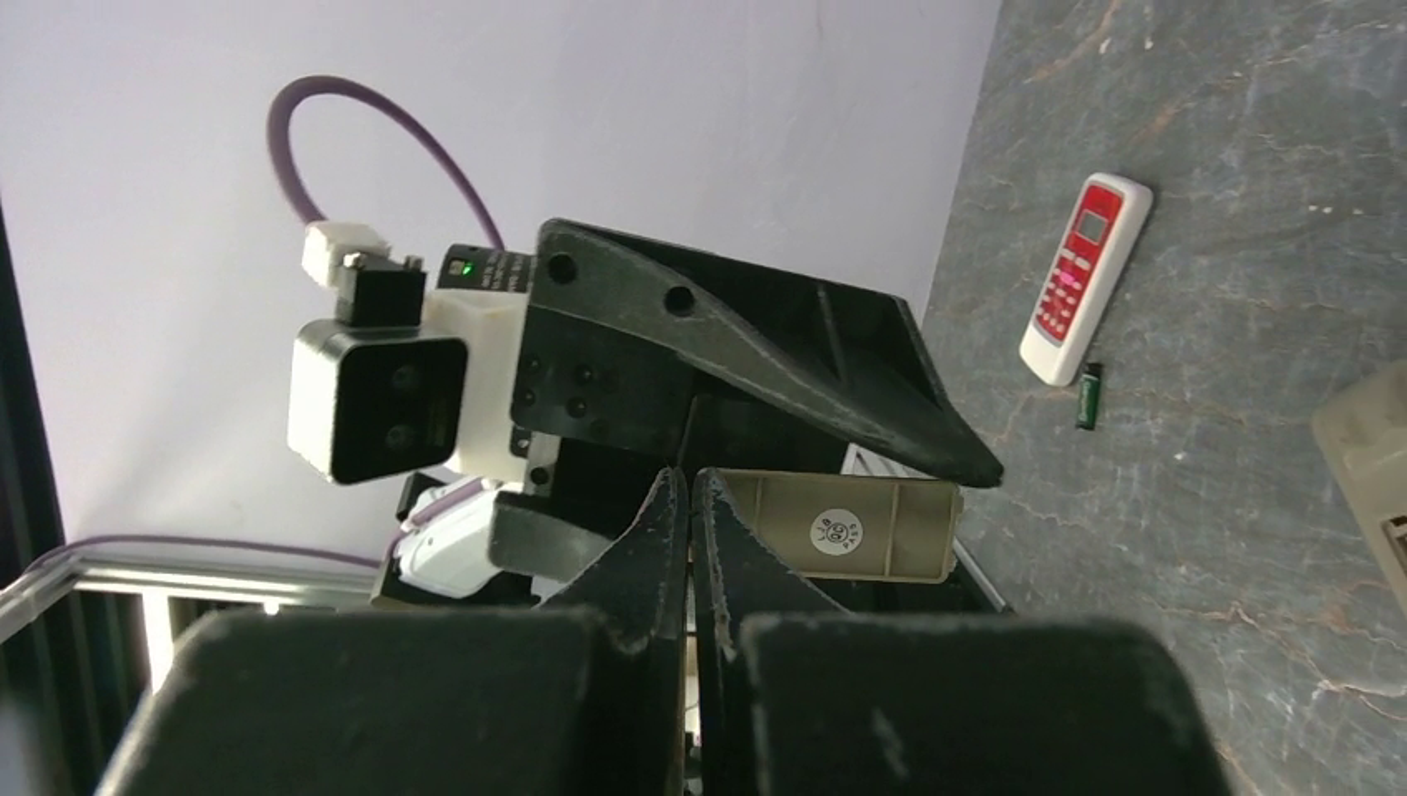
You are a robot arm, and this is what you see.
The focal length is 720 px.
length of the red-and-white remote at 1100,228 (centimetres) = 13.3
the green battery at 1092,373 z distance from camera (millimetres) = 450
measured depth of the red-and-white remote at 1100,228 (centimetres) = 43.7
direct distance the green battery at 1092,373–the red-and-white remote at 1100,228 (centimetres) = 9.0
